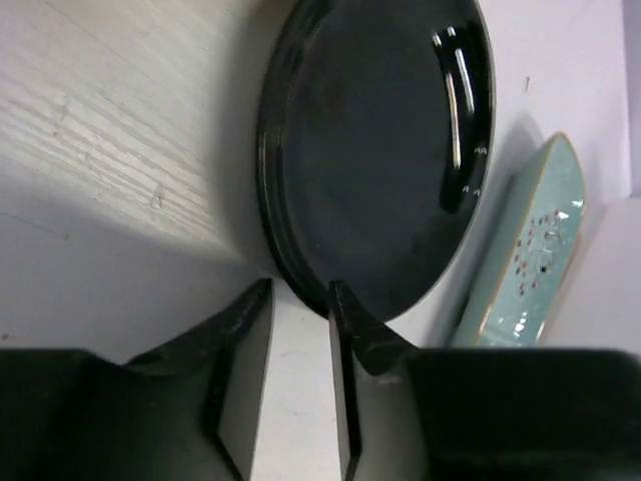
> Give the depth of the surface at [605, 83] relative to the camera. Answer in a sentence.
The depth at the surface at [605, 83] is 15.2in.
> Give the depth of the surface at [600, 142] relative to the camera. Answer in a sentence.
The depth at the surface at [600, 142] is 16.7in.
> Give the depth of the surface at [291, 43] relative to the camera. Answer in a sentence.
The depth at the surface at [291, 43] is 5.0in.
